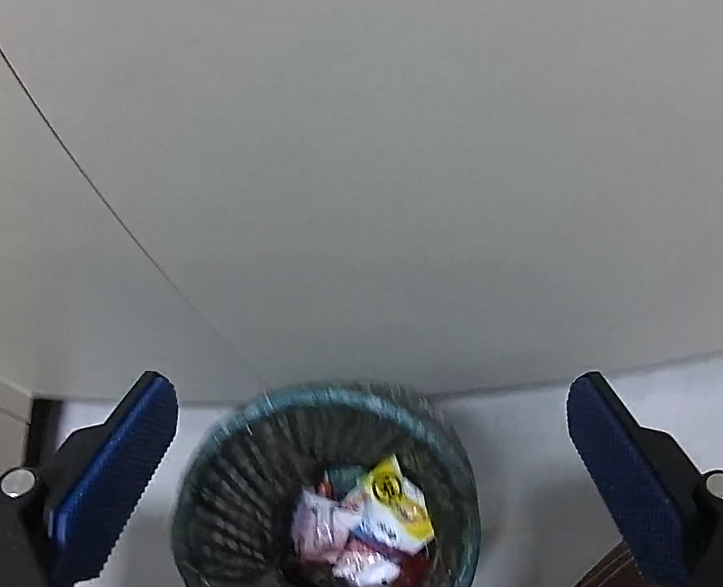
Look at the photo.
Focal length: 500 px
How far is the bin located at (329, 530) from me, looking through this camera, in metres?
It's 0.614m away.

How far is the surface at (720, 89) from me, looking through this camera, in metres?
It's 0.179m away.

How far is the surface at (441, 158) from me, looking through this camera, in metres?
It's 0.230m away.

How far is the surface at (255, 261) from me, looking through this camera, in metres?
It's 0.312m away.

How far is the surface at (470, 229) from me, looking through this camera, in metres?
It's 0.285m away.

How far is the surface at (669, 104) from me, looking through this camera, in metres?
It's 0.191m away.

